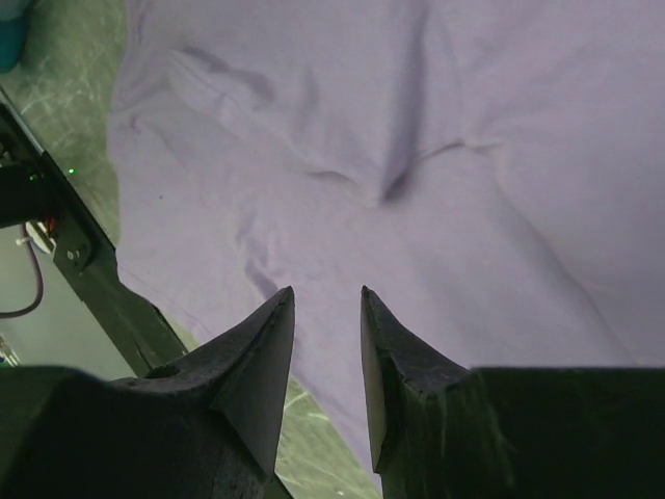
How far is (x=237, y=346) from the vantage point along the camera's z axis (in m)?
0.092

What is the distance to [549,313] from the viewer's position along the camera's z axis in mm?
216

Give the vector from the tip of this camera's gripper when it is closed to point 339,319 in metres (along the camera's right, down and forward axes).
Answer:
(0.004, 0.034, 0.146)

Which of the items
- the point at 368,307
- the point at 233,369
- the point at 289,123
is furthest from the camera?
the point at 289,123

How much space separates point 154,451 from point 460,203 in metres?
0.198

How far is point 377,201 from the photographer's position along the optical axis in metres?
0.231

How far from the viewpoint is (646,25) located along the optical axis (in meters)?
0.160

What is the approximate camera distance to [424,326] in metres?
0.260

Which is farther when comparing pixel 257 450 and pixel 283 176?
pixel 283 176

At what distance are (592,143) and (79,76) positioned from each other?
0.407 metres

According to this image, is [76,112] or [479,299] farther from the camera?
[76,112]

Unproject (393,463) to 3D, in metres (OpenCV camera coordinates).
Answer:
(0.008, 0.035, 0.066)

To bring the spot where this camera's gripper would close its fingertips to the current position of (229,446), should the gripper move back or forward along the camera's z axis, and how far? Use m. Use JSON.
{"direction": "back", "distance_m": 0.078}

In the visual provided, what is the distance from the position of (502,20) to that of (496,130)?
0.159 feet

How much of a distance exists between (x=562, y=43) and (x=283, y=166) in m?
0.171

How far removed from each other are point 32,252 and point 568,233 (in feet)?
2.031

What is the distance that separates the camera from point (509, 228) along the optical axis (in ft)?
0.696

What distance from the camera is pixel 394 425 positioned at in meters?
0.063

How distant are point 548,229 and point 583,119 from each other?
0.053m

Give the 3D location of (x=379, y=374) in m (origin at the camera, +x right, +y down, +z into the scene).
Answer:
(0.008, 0.027, 0.086)

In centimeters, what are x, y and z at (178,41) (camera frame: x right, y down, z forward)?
(-11.5, -14.6, 28.7)

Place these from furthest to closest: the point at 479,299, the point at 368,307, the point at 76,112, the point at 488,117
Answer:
the point at 76,112
the point at 479,299
the point at 488,117
the point at 368,307

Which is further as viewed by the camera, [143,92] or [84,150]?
[84,150]

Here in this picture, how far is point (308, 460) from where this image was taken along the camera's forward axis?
37.5 cm

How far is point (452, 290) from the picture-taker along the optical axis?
241 millimetres

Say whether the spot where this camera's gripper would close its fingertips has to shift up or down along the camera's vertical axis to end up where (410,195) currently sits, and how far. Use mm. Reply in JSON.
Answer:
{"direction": "up", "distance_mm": 48}

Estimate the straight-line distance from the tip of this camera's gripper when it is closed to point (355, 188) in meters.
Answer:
0.104
